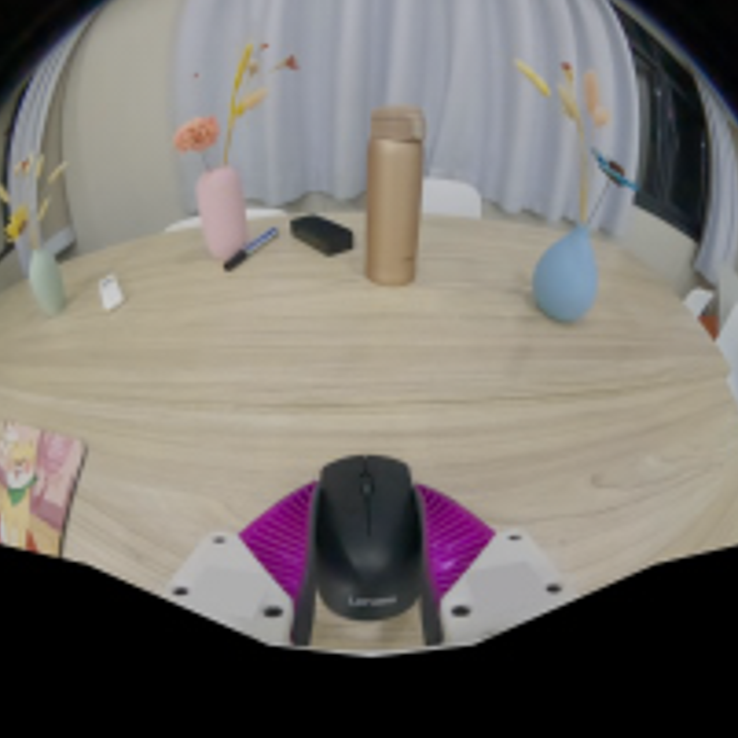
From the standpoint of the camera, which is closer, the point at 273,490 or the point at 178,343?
the point at 273,490

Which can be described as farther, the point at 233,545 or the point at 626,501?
the point at 626,501

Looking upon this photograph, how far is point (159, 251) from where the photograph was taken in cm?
49.6

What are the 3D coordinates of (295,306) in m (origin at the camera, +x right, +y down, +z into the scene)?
(-0.082, -0.070, 0.350)

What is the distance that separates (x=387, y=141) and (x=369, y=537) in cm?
33.5

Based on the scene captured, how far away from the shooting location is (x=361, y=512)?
12.0cm

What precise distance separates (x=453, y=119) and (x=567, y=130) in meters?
0.404

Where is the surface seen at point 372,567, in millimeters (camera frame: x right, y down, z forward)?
(1, 71, 99)

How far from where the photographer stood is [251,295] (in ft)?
1.201

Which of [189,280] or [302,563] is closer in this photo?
[302,563]

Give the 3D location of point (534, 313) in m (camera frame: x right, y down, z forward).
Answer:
(0.205, -0.068, 0.359)

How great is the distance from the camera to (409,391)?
0.869 ft

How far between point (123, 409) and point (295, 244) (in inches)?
14.30

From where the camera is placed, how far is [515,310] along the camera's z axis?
36.2 cm

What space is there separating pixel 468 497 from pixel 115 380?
34.6 cm

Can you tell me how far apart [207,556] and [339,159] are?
3.130 feet

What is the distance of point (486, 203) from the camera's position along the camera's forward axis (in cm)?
98.2

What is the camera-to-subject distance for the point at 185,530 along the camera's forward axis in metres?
0.167

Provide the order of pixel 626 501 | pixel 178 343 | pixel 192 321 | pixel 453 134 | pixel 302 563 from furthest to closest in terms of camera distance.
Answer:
pixel 453 134 > pixel 192 321 > pixel 178 343 > pixel 626 501 > pixel 302 563

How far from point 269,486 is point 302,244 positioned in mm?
397

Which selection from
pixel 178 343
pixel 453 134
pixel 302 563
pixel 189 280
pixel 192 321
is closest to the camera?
pixel 302 563

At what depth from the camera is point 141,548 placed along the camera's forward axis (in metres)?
0.148

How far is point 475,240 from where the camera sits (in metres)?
0.525
